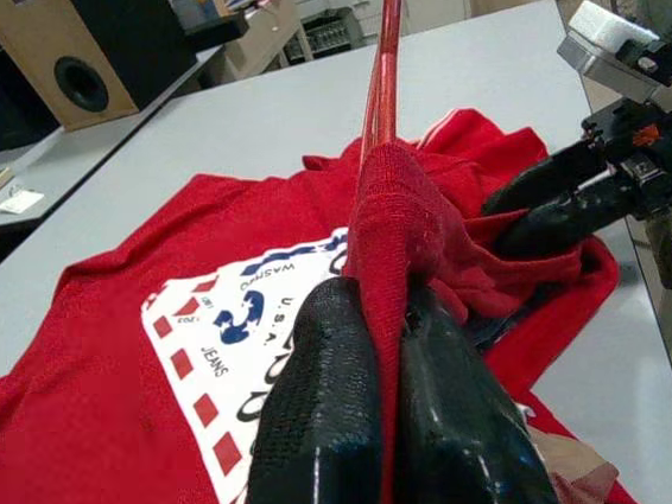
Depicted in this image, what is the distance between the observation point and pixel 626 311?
275 mm

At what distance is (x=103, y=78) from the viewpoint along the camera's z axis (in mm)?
918

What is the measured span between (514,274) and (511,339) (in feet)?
0.123

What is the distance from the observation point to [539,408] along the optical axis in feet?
0.801

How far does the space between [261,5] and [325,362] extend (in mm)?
1467

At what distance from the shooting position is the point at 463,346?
0.224 ft

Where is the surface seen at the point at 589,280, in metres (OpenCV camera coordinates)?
(0.148, 0.017, 0.283)

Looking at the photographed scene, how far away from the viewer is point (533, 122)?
1.489 ft

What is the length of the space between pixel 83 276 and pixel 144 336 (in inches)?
6.57

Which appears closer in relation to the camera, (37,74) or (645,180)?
(645,180)

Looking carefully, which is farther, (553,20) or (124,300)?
(553,20)

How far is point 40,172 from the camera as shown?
0.868 m

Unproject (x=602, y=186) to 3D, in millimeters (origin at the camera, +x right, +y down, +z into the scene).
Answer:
(137, -34, 251)

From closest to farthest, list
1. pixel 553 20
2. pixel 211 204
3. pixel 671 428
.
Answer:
pixel 671 428, pixel 211 204, pixel 553 20

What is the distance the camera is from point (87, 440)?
0.294m

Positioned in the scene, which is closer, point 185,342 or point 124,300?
point 185,342

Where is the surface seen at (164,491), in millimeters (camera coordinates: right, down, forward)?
(-91, 128, 254)

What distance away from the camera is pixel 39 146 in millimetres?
1007

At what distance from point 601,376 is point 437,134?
274 millimetres

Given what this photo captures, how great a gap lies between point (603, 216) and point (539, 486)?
0.230 meters

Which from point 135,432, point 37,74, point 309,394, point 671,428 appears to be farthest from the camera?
point 37,74

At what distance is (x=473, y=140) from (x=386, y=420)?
0.422m

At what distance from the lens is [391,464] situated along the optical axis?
6.2 cm
